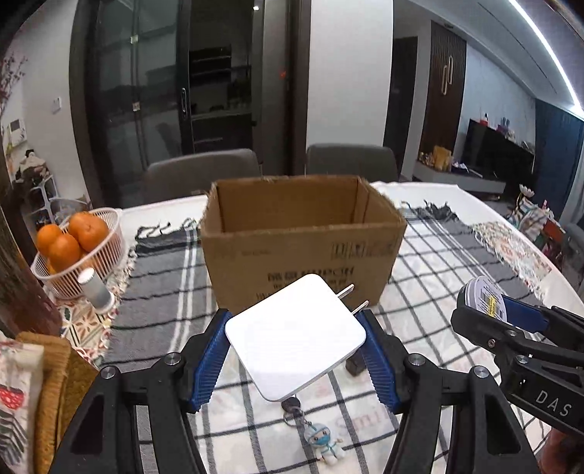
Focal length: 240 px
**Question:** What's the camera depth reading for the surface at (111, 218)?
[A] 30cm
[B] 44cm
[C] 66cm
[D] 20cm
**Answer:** B

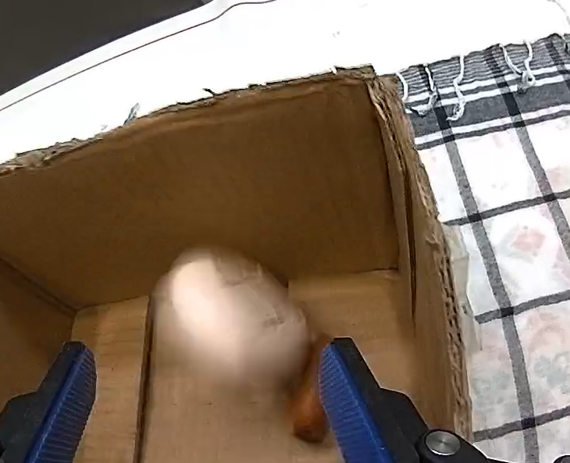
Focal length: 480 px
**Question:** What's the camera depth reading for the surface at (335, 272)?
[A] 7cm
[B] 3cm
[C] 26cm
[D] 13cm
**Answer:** C

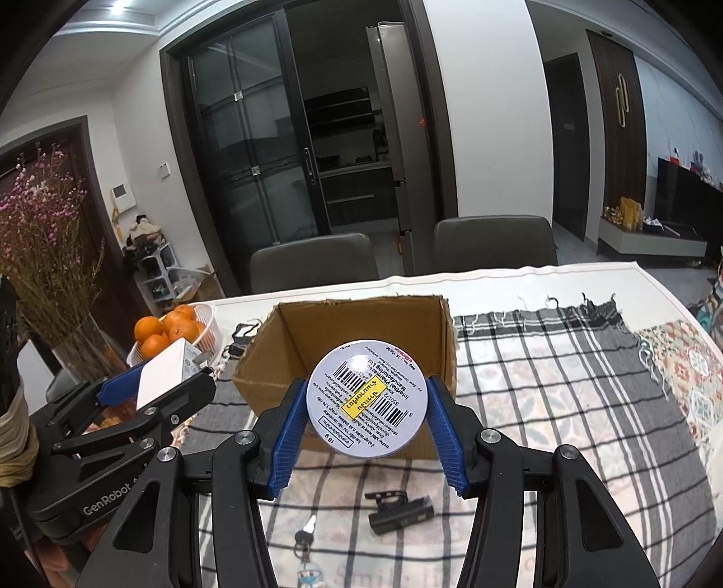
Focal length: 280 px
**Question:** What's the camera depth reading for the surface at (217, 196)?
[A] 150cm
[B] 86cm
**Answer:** A

